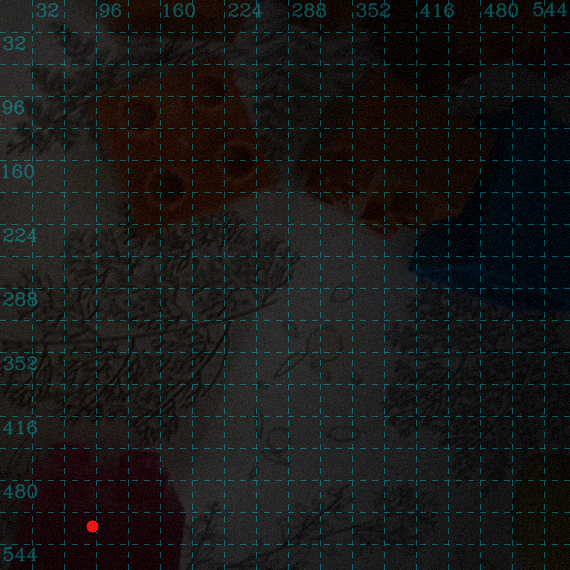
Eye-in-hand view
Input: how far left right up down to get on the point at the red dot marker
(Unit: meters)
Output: 0.025 m left; 0.032 m down.
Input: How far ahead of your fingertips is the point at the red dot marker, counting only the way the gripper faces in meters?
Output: About 0.024 m.
